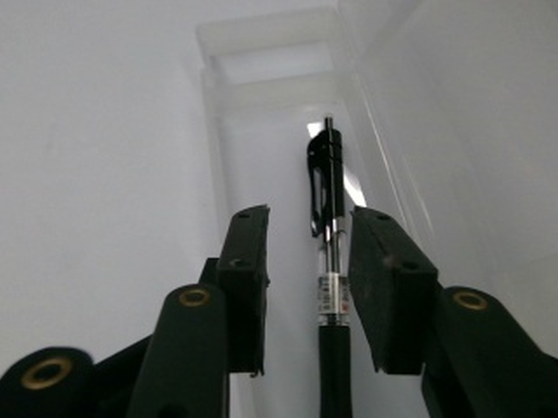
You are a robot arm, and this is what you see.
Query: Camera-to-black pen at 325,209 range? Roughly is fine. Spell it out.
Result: One hundred fifty-nine millimetres
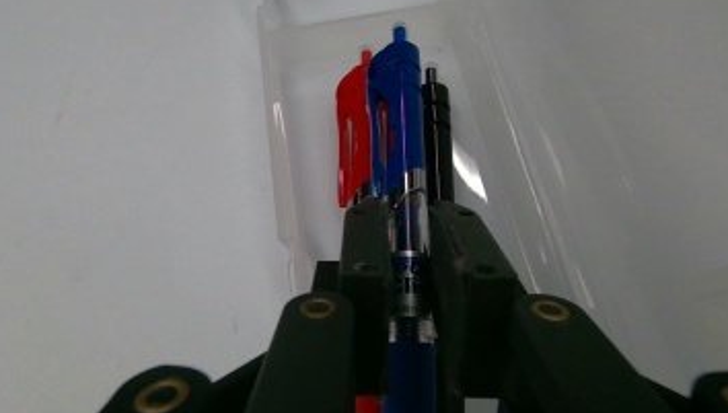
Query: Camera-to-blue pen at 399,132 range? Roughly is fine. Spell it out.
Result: One hundred five millimetres
